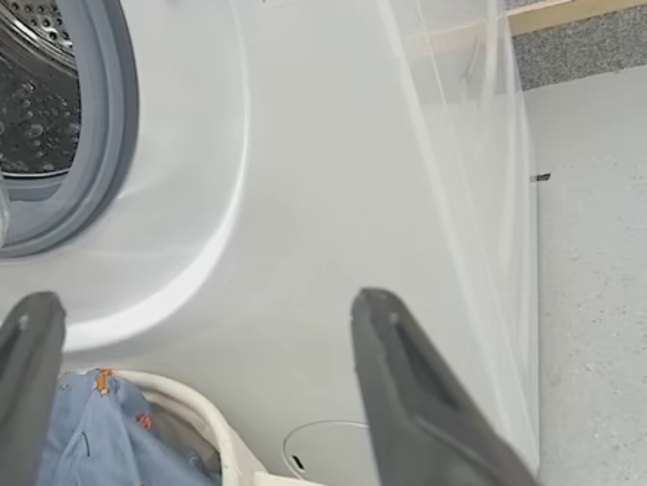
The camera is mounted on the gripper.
### What is the true 3D distance from the washing machine located at (x=301, y=122) to point (x=160, y=72), in inches?
3.3 inches

### I want to know how far the washing machine located at (x=301, y=122) is from the camera. Report lengths in inches.
13.8 inches

### From where this photo was taken, how far away is point (x=581, y=169), in inches?
34.3 inches

### what depth is point (x=118, y=102) at
Report lengths in inches.
15.1 inches

### Find the depth of point (x=185, y=473). Report lengths in inches.
18.1 inches

### Which of these is closer to the viewer: point (x=160, y=72) or point (x=138, y=226)?
point (x=160, y=72)

